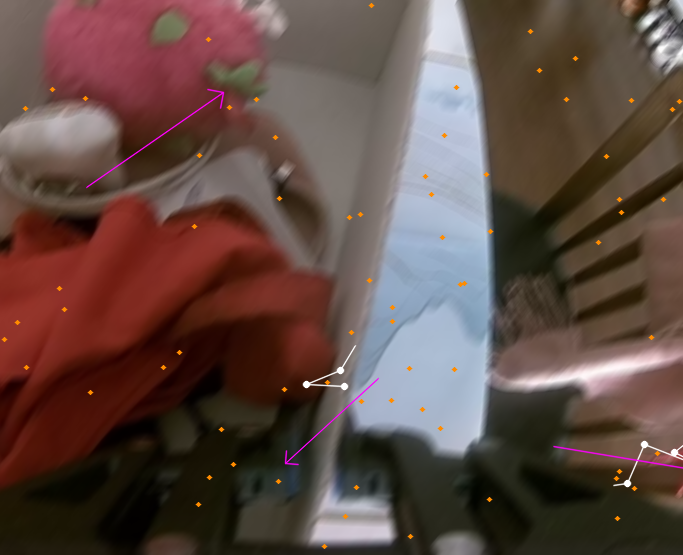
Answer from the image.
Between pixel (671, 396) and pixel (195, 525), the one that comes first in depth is pixel (195, 525).
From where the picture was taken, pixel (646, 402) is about 39 cm away.
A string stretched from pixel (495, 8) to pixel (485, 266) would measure 154 cm.
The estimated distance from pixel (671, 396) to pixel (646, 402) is 3 cm.
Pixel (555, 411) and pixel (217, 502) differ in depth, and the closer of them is pixel (217, 502).
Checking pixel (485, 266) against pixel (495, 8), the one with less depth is pixel (485, 266).
